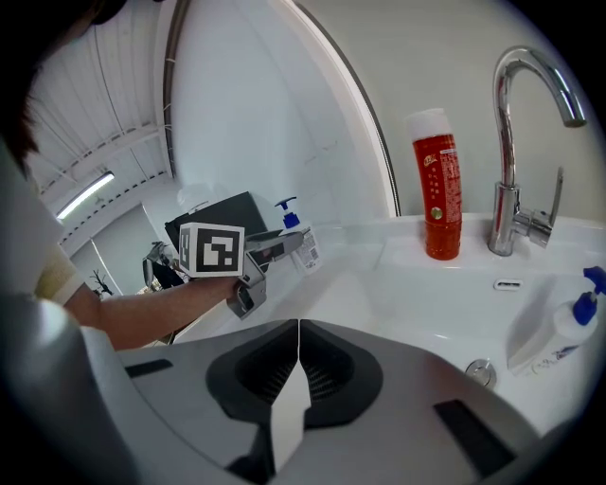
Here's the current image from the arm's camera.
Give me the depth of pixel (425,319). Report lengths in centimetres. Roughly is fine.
13 cm from the camera.
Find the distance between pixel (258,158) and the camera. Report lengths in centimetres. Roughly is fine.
Roughly 48 cm from the viewpoint.
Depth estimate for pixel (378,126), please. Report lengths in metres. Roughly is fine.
0.30 m or so.
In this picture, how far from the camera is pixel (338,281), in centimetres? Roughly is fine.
Approximately 27 cm.
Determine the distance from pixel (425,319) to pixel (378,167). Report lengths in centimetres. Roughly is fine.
37 cm or so.
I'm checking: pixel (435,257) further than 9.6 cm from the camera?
Yes.
